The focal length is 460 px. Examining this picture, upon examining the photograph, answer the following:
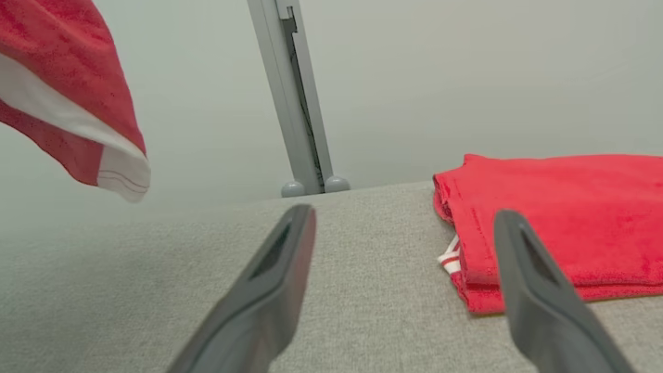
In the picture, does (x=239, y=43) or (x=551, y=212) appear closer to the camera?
(x=551, y=212)

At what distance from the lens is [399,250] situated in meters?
0.311

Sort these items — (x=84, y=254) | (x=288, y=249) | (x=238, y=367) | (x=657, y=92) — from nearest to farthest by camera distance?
(x=238, y=367) < (x=288, y=249) < (x=84, y=254) < (x=657, y=92)

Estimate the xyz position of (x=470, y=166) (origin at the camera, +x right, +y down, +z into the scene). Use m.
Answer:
(0.120, -0.018, 0.378)

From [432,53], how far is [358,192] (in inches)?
11.17

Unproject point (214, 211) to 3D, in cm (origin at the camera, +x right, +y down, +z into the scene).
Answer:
(-10.6, 2.3, 44.1)

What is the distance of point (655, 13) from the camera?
53.7 cm

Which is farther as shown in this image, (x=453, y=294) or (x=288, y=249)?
(x=453, y=294)

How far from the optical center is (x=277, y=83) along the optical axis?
26.03 inches

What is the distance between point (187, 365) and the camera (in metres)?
0.070

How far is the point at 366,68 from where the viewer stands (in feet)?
2.070

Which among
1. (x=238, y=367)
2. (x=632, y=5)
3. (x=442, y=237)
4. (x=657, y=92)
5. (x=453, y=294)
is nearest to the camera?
(x=238, y=367)

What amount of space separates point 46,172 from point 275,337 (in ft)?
2.672

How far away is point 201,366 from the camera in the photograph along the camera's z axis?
0.069 meters

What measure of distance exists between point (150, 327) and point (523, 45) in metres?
0.546

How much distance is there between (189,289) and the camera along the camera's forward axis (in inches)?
12.52

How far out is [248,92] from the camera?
67.0 cm

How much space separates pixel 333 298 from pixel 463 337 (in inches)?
3.34

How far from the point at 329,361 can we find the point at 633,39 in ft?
1.959

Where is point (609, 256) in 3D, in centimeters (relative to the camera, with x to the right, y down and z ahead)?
(16.0, 4.0, 23.8)

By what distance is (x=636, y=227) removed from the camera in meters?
0.249

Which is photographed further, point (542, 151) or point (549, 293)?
point (542, 151)

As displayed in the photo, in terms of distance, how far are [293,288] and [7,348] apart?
0.296 m
